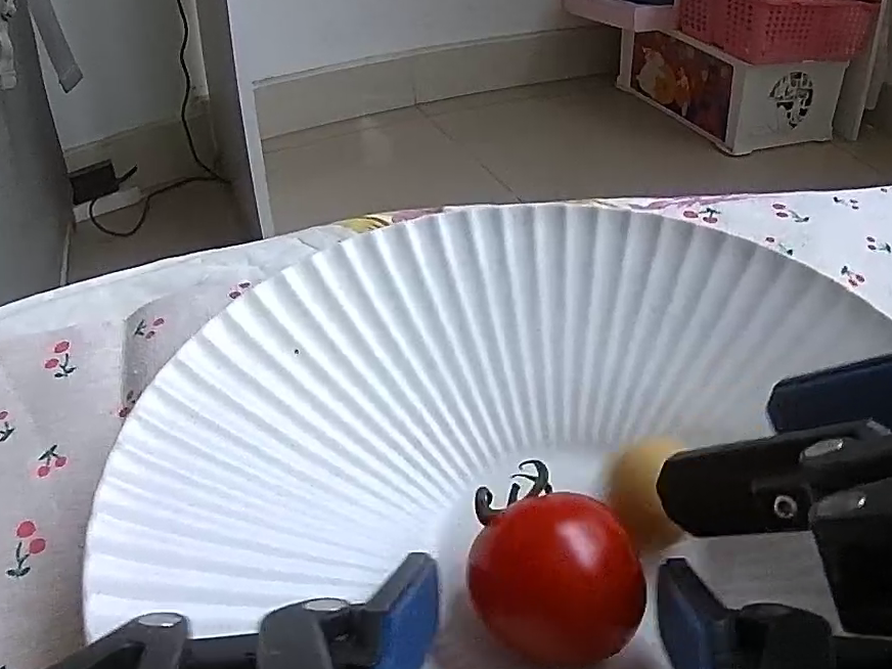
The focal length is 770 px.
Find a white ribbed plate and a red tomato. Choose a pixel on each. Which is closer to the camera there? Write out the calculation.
White ribbed plate: pixel (322, 435), depth ≈ 18.9 cm
Red tomato: pixel (555, 574), depth ≈ 14.4 cm
Depths: 14.4 < 18.9
Closer to the camera: red tomato
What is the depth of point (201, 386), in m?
0.177
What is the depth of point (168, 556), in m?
0.146
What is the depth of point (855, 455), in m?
0.109
